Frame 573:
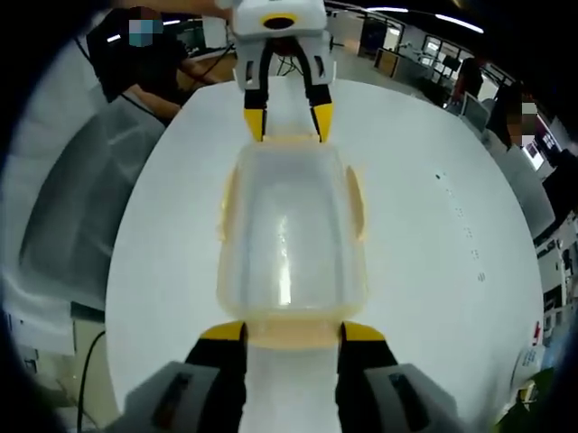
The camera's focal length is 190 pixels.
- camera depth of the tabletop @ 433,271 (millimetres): 199
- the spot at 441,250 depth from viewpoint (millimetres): 212
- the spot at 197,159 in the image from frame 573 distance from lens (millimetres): 282
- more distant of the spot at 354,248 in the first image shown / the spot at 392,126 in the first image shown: spot at 392,126 in the first image shown
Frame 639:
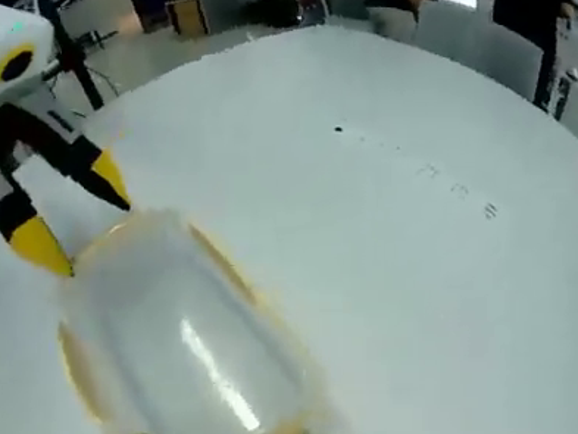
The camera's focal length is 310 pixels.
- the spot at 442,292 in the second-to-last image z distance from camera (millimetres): 185
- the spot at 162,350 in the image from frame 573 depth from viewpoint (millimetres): 151
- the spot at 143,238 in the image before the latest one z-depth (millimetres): 214
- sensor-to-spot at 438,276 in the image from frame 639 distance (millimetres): 241
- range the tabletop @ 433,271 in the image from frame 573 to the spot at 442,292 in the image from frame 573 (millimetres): 34
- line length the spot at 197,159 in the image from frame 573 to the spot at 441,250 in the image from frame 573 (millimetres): 415
